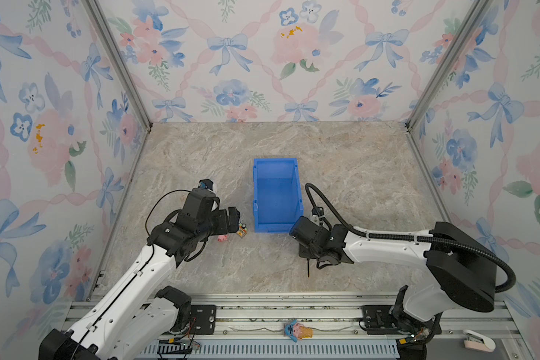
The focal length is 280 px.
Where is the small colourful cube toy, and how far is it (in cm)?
(242, 231), 89.3 cm
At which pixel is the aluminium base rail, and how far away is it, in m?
(308, 325), 0.748 m
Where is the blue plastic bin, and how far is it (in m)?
(277, 201), 0.996 m
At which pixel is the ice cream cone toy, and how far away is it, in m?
(295, 331), 0.713 m
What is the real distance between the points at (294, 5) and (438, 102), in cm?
67.7
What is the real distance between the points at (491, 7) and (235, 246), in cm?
107.2
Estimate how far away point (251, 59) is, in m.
1.02
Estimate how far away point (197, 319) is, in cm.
75.5
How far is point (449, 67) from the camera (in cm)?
99.5
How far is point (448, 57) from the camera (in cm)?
97.5
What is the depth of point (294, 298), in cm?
81.8
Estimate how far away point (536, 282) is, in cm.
68.7
